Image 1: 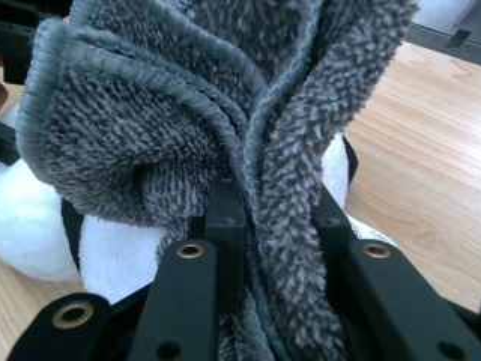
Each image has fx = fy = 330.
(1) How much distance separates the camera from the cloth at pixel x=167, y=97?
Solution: Looks like 85 mm.
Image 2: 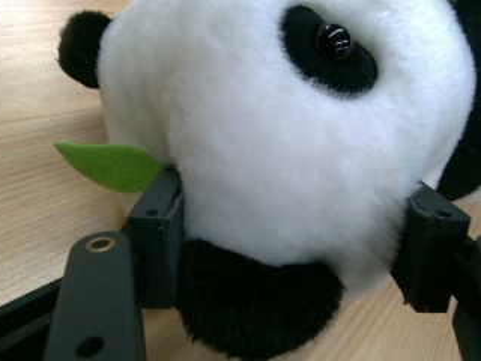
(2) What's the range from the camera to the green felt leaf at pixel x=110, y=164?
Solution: 100 mm or so.
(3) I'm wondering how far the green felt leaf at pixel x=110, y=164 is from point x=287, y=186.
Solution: Roughly 55 mm in a straight line.
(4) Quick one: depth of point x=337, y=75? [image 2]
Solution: About 87 mm.
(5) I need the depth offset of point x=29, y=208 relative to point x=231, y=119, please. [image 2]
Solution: That's about 37 mm.
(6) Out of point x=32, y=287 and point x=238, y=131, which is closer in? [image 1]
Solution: Point x=238, y=131 sits closer.
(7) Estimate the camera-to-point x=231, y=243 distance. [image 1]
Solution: I'd say 75 mm.
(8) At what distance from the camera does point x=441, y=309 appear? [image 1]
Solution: Somewhere near 55 mm.
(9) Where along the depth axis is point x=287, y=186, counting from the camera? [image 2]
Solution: Roughly 85 mm.
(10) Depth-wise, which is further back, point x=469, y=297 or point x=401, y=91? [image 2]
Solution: I'd go with point x=401, y=91.
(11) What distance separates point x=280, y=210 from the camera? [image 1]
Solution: It's about 74 mm away.
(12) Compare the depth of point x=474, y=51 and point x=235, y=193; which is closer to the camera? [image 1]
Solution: It looks like point x=235, y=193 is nearer.
